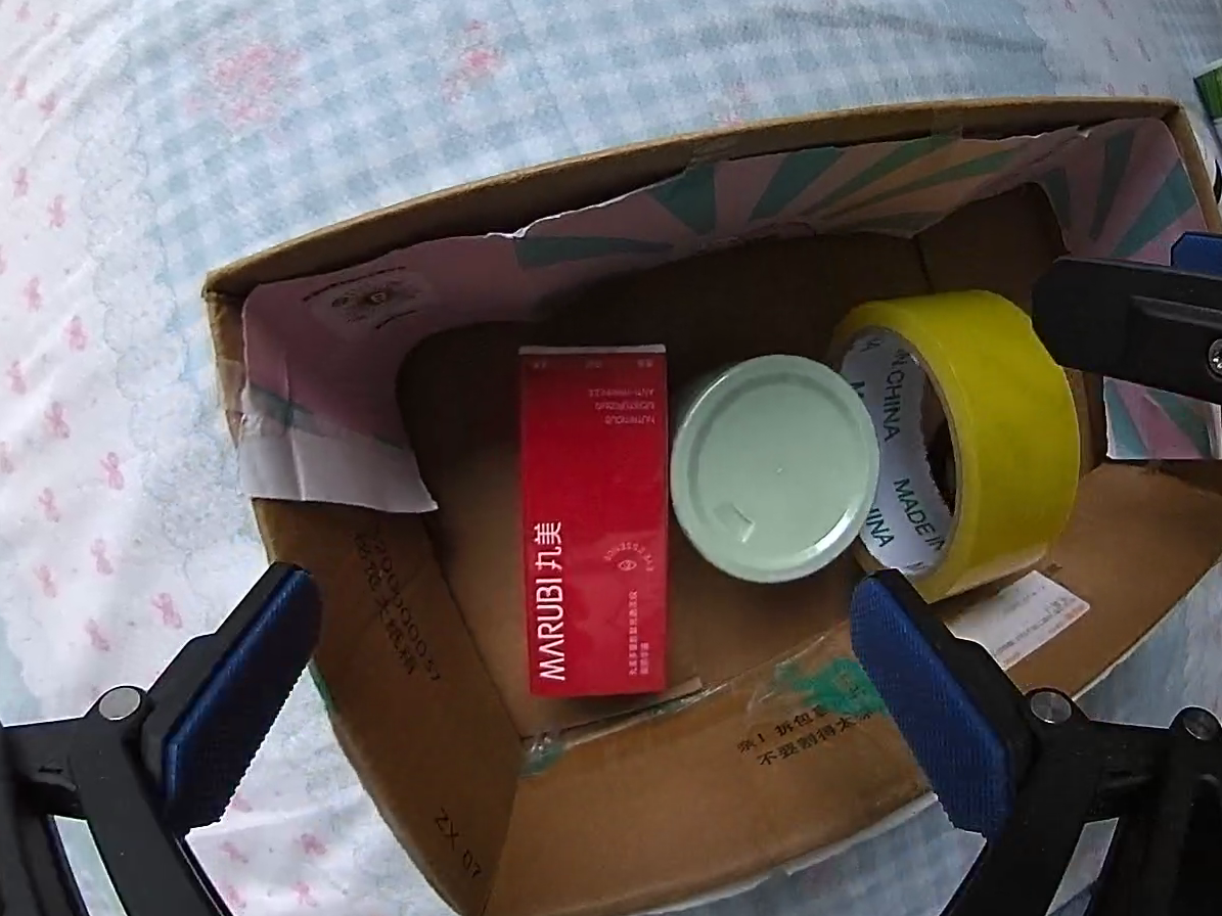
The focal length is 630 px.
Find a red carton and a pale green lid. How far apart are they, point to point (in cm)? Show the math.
Red carton: at (590, 406), depth ≈ 17.2 cm
Pale green lid: at (772, 474), depth ≈ 17.9 cm
Offset across the image ≈ 5.7 cm
Depth offset = 17.9 - 17.2 = 0.7 cm
Distance = √(offset across the image² + depth offset²) = √(5.7² + 0.7²) = 5.7 cm
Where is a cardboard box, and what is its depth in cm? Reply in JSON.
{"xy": [652, 807], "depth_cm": 15.1}
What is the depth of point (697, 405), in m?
0.18
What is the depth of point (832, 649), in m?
0.19
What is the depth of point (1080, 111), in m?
0.13
